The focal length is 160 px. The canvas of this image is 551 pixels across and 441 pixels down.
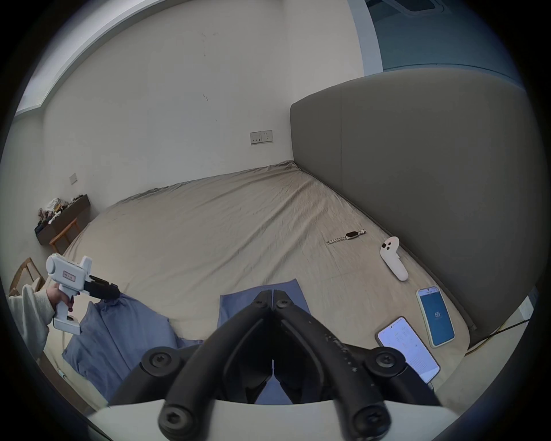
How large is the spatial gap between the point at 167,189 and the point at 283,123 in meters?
1.078

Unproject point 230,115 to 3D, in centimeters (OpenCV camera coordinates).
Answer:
(-34.7, -80.9, 104.7)

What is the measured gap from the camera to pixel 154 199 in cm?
98.8

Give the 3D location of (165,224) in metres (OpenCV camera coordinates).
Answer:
(-0.516, 0.014, 0.649)

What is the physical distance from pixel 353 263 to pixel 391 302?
5.58 inches

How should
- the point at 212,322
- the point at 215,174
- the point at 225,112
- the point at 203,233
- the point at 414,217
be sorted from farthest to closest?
the point at 215,174 → the point at 225,112 → the point at 203,233 → the point at 414,217 → the point at 212,322

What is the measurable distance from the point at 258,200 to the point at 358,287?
0.560 meters

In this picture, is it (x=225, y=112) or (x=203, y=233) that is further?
(x=225, y=112)

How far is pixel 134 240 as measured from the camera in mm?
552

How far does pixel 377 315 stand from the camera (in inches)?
9.97

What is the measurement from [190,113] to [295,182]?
3.226 feet

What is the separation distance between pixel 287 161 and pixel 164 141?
1.057 m

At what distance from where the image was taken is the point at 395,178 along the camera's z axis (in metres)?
0.366

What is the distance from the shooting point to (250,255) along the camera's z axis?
0.447 metres

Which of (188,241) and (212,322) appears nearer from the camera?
(212,322)

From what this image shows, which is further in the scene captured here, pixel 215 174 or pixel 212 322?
pixel 215 174

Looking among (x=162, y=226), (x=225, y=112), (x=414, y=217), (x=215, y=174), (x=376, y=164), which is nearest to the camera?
(x=414, y=217)

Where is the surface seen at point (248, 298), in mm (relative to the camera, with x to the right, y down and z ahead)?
(-60, 169, 328)

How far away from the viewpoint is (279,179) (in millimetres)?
985

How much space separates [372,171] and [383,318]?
429 mm

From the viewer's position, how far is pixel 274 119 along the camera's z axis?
1.128m

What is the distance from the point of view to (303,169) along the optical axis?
1.117m

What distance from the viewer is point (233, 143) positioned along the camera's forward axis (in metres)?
1.168
